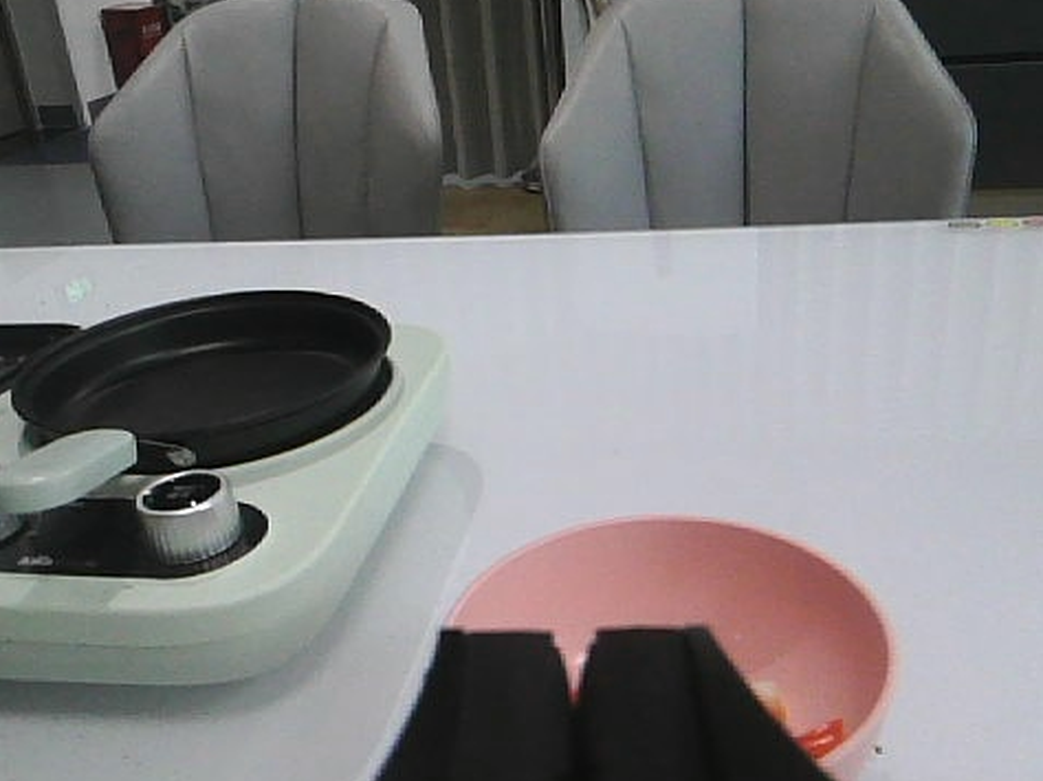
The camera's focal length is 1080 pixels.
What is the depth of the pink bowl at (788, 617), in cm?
34.8
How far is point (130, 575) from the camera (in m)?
0.371
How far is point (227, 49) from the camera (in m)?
1.468
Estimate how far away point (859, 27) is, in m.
1.249
